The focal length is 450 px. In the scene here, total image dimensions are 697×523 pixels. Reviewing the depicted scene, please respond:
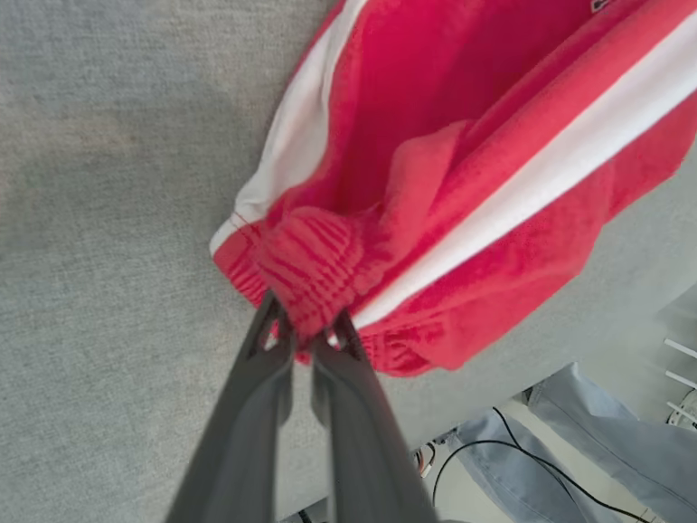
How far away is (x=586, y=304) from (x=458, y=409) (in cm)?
14.1

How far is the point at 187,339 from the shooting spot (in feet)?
0.538

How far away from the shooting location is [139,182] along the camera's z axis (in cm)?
13.0

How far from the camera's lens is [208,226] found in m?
0.150

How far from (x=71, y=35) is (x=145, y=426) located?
14.3cm

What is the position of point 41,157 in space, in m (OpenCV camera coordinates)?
(-0.085, -0.029, 0.112)

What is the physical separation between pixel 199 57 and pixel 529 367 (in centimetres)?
35.1

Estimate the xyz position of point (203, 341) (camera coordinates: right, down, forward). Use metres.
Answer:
(-0.057, 0.032, 0.169)

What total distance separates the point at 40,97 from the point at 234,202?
0.065m

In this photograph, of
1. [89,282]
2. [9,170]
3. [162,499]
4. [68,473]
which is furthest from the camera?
[162,499]

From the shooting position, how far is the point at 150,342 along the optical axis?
155 mm

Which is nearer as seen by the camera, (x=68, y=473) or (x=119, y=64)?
(x=119, y=64)

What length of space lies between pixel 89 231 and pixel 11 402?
67 mm

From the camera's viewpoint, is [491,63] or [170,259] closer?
[170,259]

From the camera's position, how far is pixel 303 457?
248 mm

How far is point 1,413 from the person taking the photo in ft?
0.435

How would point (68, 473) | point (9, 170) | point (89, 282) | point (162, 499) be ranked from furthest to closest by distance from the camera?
point (162, 499)
point (68, 473)
point (89, 282)
point (9, 170)

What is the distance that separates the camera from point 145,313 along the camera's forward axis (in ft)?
0.488

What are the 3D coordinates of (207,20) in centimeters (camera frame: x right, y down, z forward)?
(-4.1, -7.1, 12.5)

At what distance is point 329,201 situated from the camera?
0.486ft

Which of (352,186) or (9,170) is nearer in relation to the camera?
(9,170)

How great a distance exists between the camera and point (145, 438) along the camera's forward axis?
174 millimetres
